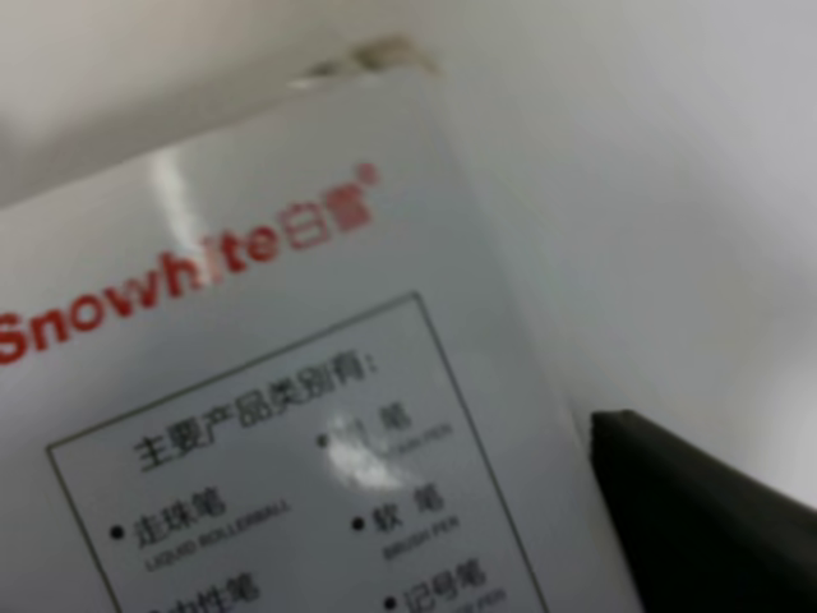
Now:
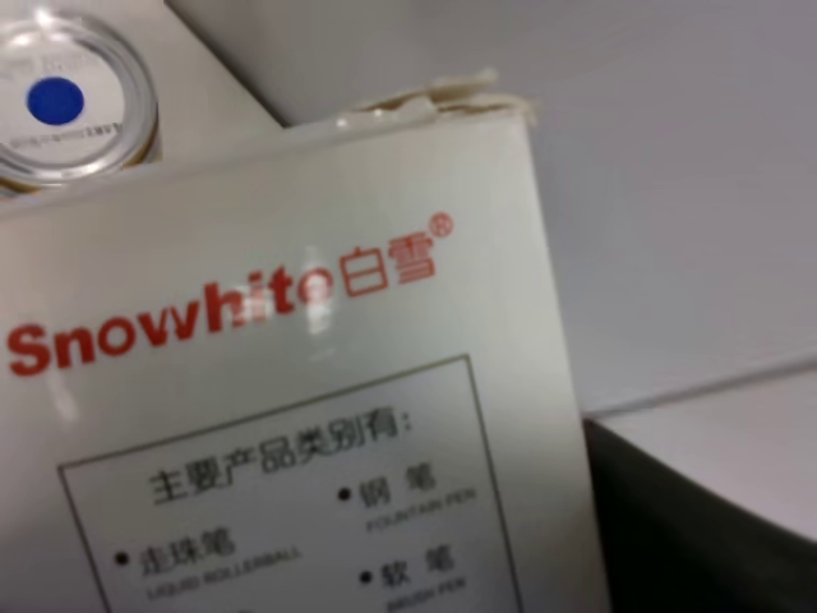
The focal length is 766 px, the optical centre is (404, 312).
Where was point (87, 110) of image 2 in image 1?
out of view
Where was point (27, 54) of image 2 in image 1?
out of view
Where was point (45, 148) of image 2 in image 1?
out of view
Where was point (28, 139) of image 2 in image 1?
out of view
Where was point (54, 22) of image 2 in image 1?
out of view
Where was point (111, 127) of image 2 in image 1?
out of view
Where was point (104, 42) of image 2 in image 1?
out of view
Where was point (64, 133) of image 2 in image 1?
out of view
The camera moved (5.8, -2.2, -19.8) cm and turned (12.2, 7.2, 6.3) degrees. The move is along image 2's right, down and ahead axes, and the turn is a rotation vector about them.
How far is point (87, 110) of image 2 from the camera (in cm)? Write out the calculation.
In image 1: out of view, so can't triangulate
Depth ≈ 30.9 cm
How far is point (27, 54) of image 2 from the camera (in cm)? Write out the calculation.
In image 1: out of view, so can't triangulate
Depth ≈ 31.3 cm
